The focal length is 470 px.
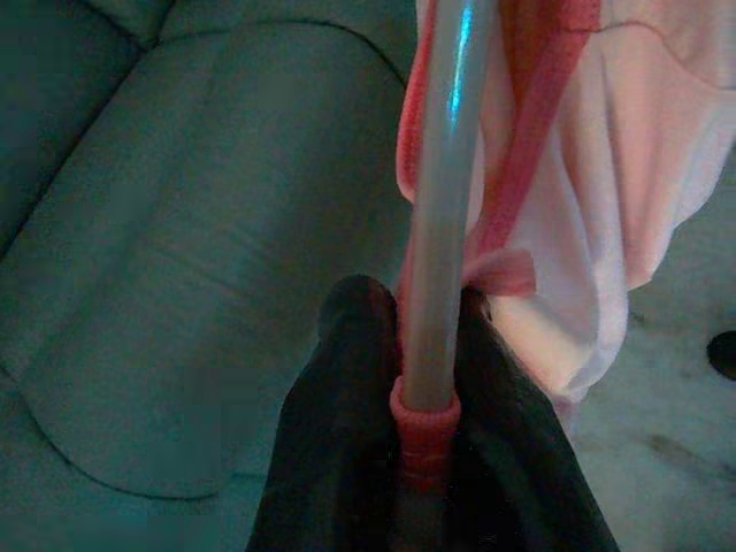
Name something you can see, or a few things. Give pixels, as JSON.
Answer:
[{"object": "silver-and-pink hanger", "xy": [443, 207]}]

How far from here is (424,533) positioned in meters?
0.064

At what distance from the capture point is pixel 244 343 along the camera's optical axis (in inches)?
18.56

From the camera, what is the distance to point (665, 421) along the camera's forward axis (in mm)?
601

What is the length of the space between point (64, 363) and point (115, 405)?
8.8 centimetres

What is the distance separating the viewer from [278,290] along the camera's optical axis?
483 millimetres

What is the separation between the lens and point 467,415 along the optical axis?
5.9 centimetres

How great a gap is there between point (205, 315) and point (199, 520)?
22.0 centimetres

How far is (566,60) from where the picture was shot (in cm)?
10.5

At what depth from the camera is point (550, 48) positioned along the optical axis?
4.10 inches

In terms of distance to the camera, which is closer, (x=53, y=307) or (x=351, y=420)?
(x=351, y=420)

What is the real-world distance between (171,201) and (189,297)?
119 mm

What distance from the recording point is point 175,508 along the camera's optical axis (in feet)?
1.490

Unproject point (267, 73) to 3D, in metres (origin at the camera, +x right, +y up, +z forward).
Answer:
(-0.115, 0.228, 0.516)

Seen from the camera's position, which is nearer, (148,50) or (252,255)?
(252,255)

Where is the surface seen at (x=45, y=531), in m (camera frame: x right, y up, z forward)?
(-0.285, -0.224, 0.406)

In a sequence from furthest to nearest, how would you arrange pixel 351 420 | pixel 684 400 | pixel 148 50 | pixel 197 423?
pixel 148 50 → pixel 684 400 → pixel 197 423 → pixel 351 420

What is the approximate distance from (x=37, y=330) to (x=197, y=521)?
0.949ft
